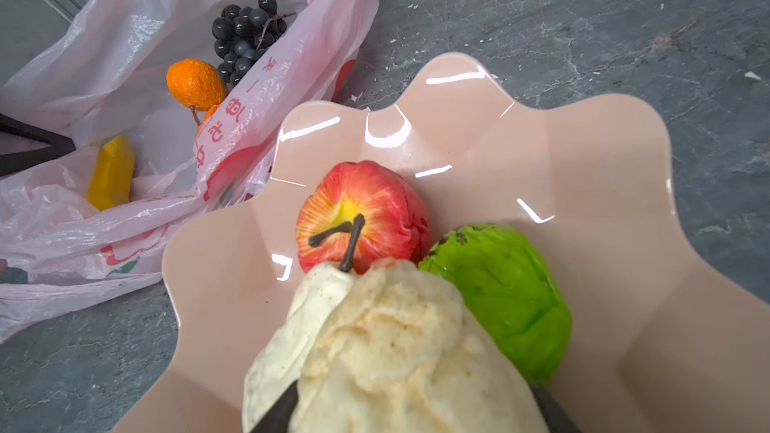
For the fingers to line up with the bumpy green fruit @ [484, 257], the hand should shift 2.5 cm right.
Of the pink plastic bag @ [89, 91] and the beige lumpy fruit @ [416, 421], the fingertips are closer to the beige lumpy fruit.
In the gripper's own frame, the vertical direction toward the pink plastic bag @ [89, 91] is up.
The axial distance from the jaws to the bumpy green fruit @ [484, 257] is 3.9 cm.
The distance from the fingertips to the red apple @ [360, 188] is 8.3 cm.
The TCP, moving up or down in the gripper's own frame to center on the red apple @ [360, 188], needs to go 3.0 cm up.
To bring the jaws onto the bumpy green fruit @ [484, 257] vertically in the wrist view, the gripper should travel 1.9 cm up.
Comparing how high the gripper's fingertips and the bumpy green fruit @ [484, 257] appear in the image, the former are lower.
